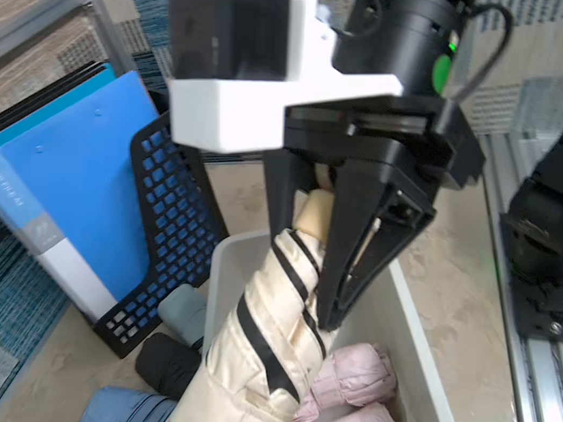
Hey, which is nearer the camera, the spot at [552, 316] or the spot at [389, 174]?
The spot at [389, 174] is nearer.
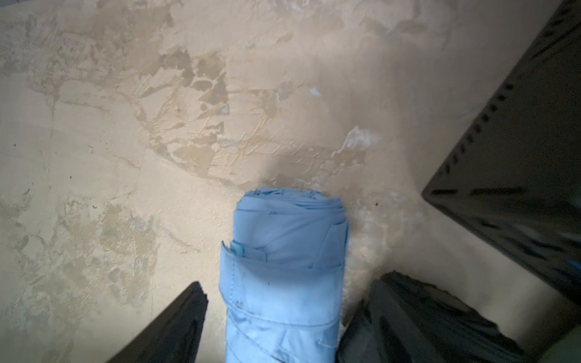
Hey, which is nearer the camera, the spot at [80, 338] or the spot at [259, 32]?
The spot at [259, 32] is nearer.
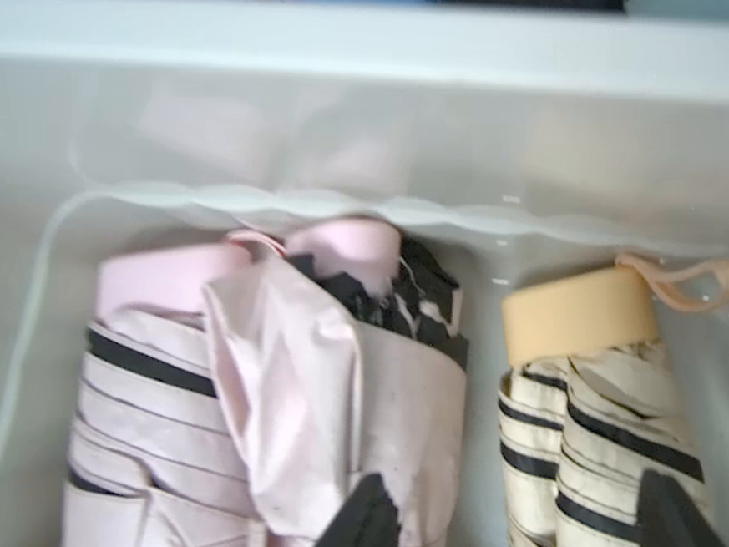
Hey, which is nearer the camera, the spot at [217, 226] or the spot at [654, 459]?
The spot at [654, 459] is nearer.
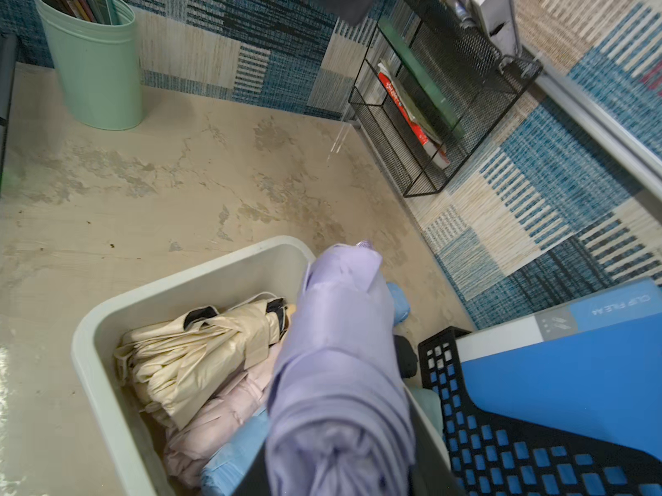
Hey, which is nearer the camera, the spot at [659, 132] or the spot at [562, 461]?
The spot at [562, 461] is nearer.
